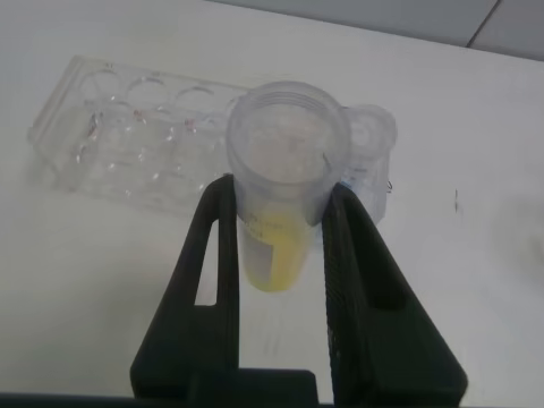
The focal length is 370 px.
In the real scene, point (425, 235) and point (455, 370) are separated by 25.2 cm, point to point.
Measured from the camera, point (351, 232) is 10.2 cm away.
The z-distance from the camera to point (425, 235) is 30.5 cm.
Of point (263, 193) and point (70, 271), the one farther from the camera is point (70, 271).
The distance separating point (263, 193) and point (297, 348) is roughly 18.6 cm.
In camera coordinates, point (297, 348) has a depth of 25.9 cm.
